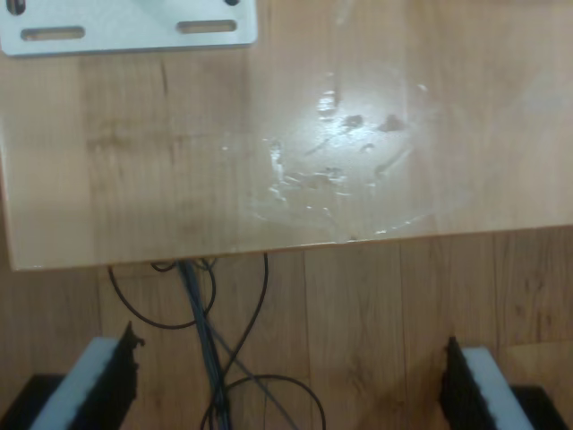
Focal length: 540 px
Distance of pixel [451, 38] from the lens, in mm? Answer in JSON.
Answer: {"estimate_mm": 316}
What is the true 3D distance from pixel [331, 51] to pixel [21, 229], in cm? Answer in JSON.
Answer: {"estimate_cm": 19.6}
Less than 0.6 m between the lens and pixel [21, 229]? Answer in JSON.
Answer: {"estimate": true}
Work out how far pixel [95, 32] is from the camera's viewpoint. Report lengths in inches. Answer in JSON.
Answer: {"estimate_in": 11.3}
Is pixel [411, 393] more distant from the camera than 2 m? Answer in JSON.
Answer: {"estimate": false}
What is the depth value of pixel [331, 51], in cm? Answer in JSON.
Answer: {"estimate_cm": 30.8}
